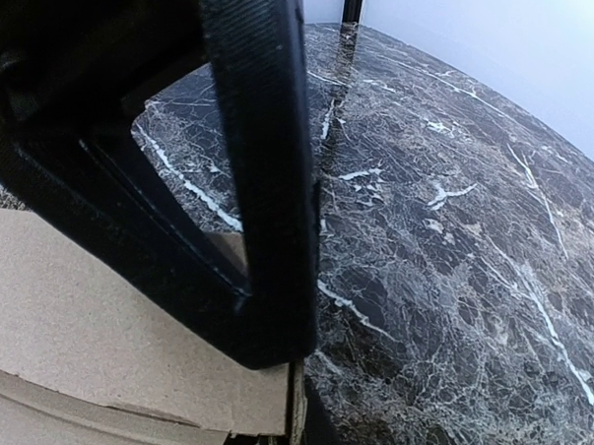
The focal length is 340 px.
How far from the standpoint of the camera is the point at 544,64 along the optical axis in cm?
39.7

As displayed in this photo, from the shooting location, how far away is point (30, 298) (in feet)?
0.21

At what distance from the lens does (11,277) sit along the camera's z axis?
0.07m

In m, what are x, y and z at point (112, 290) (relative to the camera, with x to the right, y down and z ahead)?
(-0.041, 0.016, 0.067)

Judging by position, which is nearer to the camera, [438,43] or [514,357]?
[514,357]

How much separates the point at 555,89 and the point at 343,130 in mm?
398

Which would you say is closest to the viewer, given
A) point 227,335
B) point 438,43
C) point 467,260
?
point 227,335

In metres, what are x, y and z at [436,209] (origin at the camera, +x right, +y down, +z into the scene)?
(0.107, -0.010, 0.243)

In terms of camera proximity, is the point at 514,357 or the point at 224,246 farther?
the point at 514,357

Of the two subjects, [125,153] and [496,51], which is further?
[496,51]

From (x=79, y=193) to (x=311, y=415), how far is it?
63 millimetres

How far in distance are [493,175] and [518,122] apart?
0.19 metres

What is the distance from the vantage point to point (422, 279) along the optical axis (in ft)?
0.65

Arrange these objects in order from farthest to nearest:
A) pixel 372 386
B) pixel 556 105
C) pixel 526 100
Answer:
1. pixel 526 100
2. pixel 556 105
3. pixel 372 386

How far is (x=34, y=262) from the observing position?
2.70 inches

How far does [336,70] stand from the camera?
0.42 m

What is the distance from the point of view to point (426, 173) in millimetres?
274

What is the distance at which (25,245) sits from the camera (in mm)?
71

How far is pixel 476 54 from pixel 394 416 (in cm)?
61.5

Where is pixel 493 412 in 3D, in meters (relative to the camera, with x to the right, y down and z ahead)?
(0.105, 0.100, 0.139)

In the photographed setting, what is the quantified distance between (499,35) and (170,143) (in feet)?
1.78

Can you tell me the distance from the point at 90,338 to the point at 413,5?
73.1 centimetres

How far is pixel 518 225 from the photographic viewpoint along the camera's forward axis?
9.50 inches
